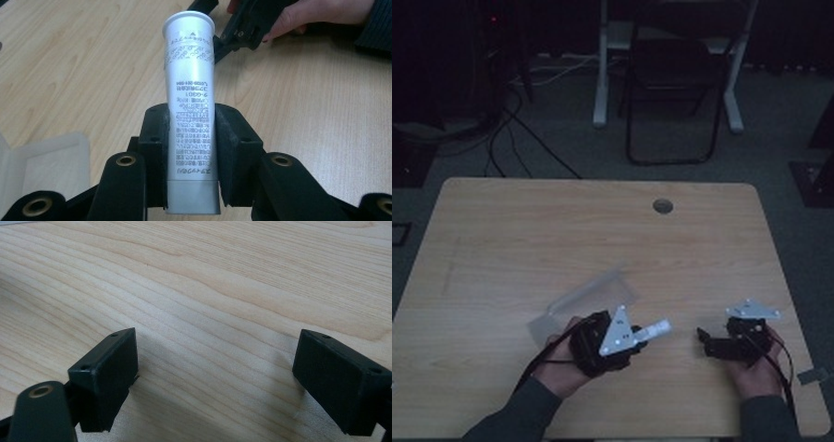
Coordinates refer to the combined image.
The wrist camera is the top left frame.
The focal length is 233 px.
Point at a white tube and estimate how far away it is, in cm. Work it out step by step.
Location: (190, 104)
Endpoints: (189, 11), (193, 213)
Apparent span = √((193 - 189)² + (213 - 11)²) = 202 px
Physical span ≈ 9.3 cm
Depth = focal length × physical span / apparent span = 233 × 9.3 / 202 = 10.7 cm
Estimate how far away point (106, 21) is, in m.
0.342
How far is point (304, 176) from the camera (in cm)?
6.5
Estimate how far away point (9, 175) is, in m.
0.218
